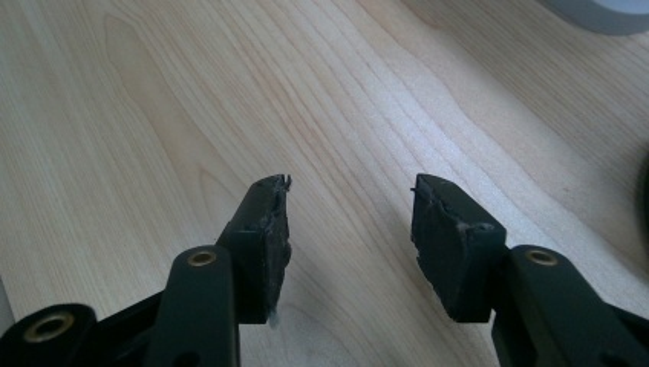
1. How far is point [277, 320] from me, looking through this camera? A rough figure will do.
14 cm
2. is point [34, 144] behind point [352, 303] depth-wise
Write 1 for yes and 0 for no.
1
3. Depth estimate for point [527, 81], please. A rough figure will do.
14 cm
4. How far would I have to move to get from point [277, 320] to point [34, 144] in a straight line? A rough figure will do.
18 cm
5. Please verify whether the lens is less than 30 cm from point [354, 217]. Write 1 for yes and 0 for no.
1
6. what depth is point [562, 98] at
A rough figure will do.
13 cm
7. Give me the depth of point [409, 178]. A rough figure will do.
14 cm
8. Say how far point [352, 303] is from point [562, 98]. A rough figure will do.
12 cm
